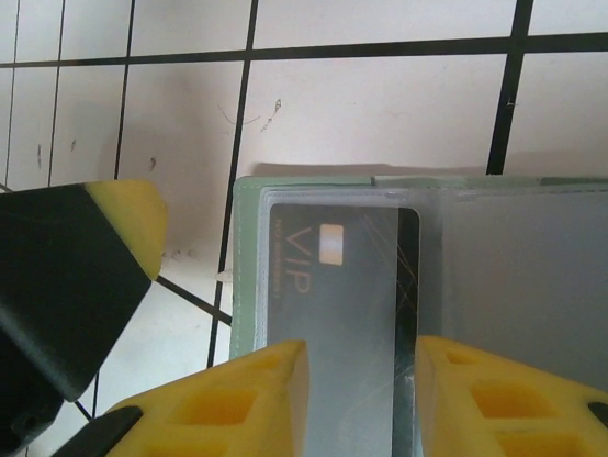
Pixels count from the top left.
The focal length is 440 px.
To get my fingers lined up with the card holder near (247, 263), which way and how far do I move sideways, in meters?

left by 0.039

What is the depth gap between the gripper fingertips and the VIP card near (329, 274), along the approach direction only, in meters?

0.036

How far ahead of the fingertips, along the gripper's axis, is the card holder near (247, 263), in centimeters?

5.9

